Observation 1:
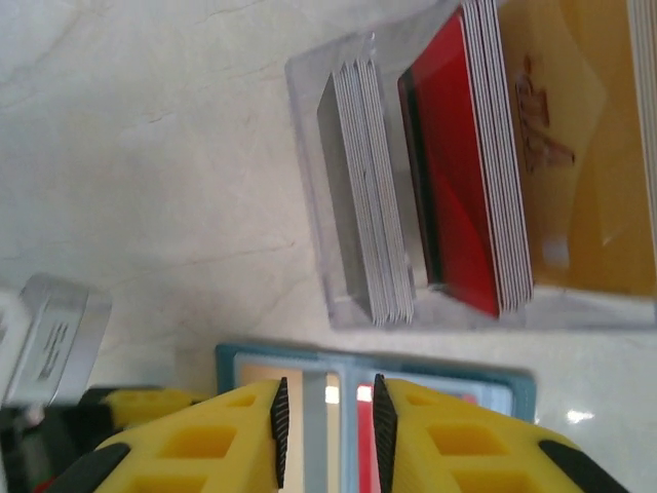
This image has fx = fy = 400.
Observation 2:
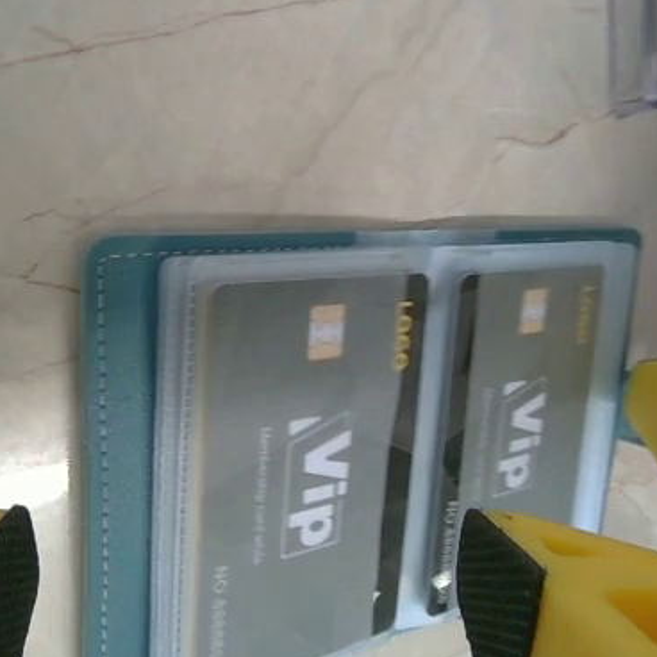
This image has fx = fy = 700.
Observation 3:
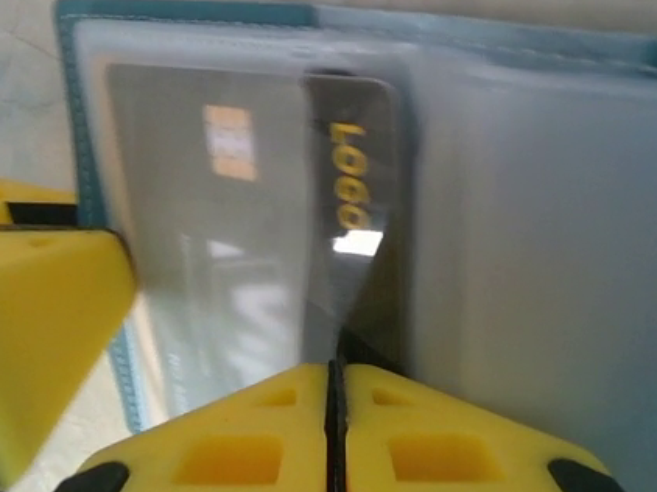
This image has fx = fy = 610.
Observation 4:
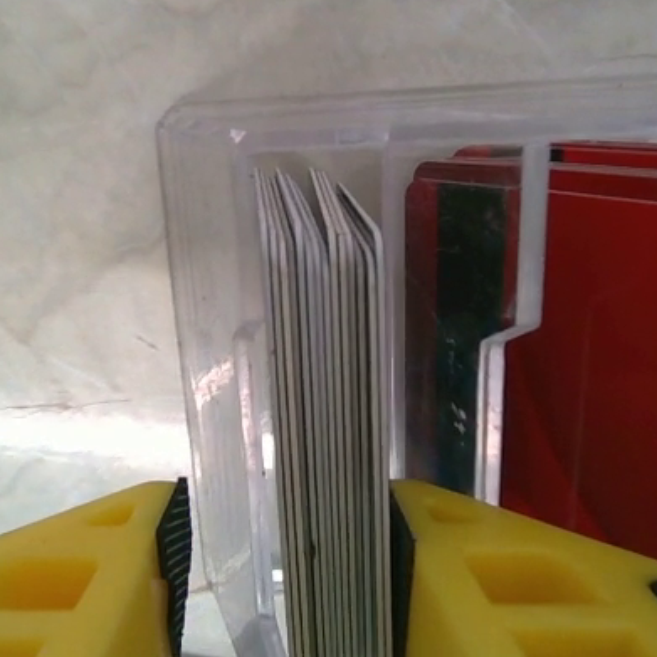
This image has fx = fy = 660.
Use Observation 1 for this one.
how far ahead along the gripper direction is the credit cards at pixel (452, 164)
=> 6.2 centimeters
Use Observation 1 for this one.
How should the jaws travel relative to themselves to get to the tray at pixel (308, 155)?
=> left by 0.9 centimeters, then up by 2.6 centimeters, then forward by 12.7 centimeters
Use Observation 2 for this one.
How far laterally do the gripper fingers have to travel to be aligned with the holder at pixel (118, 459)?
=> left by 2.3 centimeters
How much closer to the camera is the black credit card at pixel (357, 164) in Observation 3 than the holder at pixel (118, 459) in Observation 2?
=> 5.0 centimeters
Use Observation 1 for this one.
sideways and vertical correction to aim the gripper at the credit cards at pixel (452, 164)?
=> right by 4.0 centimeters, then up by 3.9 centimeters
